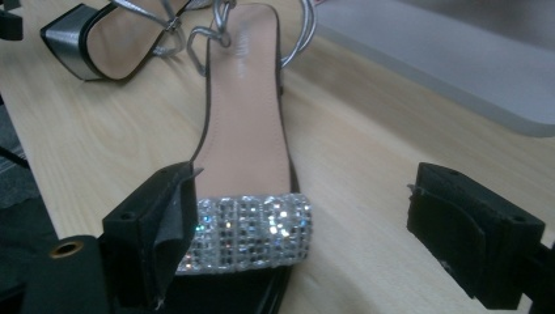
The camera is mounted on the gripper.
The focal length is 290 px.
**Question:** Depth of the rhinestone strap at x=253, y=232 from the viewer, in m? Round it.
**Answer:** 0.13 m

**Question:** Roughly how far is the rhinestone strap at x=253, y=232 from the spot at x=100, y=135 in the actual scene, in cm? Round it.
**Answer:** 17 cm

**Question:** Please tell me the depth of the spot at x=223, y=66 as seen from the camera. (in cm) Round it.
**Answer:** 24 cm

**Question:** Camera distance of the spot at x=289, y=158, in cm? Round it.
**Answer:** 18 cm

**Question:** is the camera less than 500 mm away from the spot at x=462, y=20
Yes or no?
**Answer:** Yes

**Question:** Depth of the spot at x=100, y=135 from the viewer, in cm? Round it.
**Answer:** 22 cm

